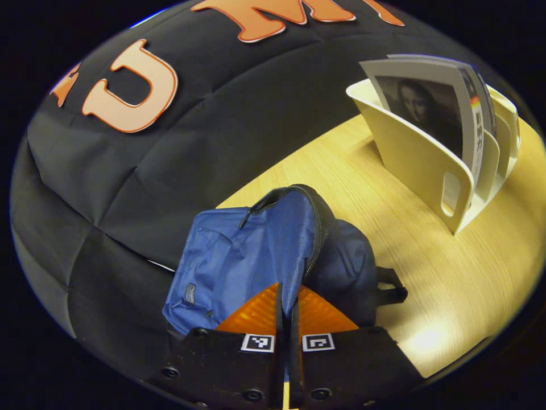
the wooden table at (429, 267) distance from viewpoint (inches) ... 7.4
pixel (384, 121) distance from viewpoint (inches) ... 7.5
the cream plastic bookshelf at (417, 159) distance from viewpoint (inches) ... 6.8
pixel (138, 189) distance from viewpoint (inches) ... 21.1
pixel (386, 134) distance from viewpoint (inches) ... 8.4
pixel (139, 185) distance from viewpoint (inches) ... 21.0
